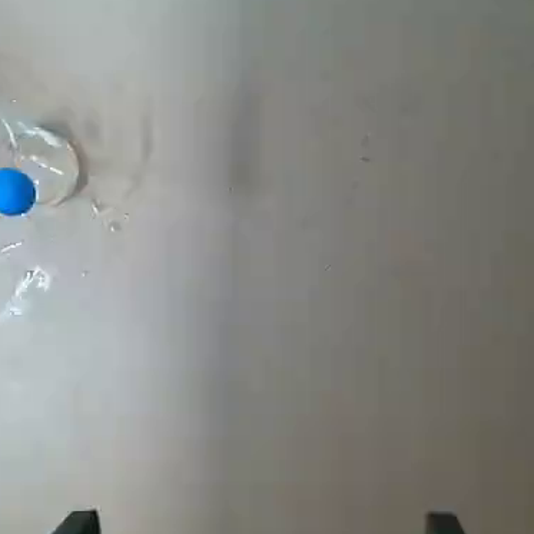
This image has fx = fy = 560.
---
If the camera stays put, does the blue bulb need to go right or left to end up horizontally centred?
Right
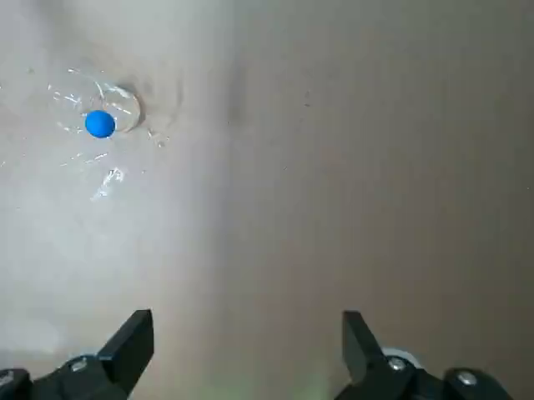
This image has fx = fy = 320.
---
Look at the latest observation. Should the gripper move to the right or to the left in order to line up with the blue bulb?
Left
